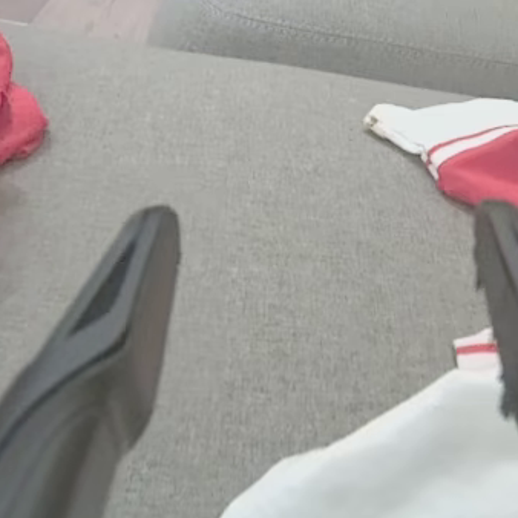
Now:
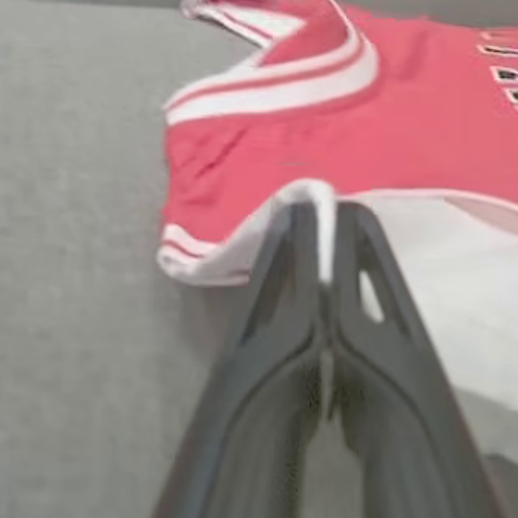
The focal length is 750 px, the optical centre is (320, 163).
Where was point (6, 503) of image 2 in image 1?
[90, 234]
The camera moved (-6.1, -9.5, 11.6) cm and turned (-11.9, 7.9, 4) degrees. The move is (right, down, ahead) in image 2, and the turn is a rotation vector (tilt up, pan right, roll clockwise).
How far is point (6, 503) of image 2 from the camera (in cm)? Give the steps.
Same point in image 1: (90, 234)
Lens distortion: too large to triangulate
Depth ≈ 15.6 cm
